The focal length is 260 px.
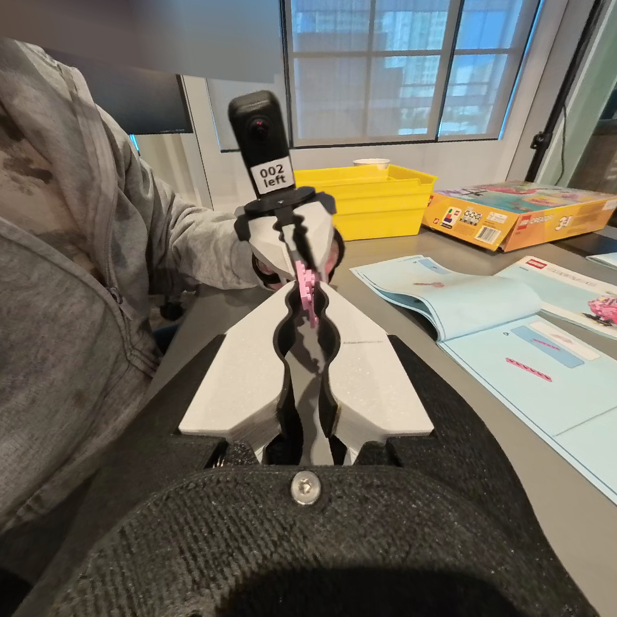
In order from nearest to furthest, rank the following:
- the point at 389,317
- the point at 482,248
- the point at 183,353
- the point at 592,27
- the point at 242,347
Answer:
the point at 242,347, the point at 183,353, the point at 389,317, the point at 482,248, the point at 592,27

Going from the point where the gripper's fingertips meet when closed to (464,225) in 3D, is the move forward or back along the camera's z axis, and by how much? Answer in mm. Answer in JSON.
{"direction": "forward", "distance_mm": 295}

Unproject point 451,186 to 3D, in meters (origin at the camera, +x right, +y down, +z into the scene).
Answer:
(1.656, -1.407, 2.994)

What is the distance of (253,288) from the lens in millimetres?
357

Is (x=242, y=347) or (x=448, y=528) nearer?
(x=448, y=528)

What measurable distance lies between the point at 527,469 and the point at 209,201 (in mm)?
2981

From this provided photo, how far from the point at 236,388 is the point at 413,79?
3.441 metres

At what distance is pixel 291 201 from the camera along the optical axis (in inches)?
9.27

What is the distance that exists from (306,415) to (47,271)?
18.5 cm

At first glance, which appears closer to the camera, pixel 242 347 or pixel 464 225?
pixel 242 347

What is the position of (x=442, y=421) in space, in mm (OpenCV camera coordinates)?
(34, 29, 66)

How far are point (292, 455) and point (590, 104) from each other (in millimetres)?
3938

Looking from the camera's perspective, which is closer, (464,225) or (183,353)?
(183,353)

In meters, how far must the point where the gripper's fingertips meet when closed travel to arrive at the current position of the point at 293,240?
0.086

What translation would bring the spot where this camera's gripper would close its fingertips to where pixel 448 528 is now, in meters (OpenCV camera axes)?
(0.025, 0.052, -0.108)

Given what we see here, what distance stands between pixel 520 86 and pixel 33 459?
13.139 feet

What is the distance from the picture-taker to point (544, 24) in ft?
7.634

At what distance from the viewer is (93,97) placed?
3.668ft

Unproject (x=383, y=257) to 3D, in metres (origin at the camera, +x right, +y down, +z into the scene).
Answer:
(0.121, -0.082, 0.421)

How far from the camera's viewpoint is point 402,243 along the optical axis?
47.2 cm

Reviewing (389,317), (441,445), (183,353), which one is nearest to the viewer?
(441,445)

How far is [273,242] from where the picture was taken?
6.94 inches

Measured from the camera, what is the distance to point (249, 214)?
0.241m

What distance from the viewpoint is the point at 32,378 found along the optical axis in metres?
0.135

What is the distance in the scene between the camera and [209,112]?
232.4cm

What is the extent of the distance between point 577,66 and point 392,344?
103.7 centimetres

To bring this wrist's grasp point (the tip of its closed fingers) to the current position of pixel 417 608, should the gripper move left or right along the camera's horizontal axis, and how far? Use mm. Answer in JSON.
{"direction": "right", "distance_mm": 16}
